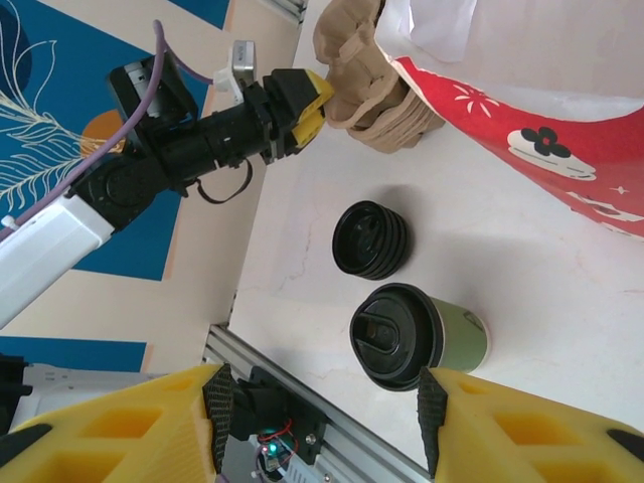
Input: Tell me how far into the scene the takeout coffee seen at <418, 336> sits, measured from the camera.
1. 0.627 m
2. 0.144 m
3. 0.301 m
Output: 3
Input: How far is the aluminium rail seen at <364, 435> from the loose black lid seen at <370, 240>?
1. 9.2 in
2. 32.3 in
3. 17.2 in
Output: 1
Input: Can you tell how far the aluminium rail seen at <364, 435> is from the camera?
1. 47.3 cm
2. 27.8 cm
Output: 1
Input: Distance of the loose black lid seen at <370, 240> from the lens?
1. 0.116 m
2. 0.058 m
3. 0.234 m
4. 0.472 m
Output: 4
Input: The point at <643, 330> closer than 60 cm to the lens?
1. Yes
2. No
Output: 1
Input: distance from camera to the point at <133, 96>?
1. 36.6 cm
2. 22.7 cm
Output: 1
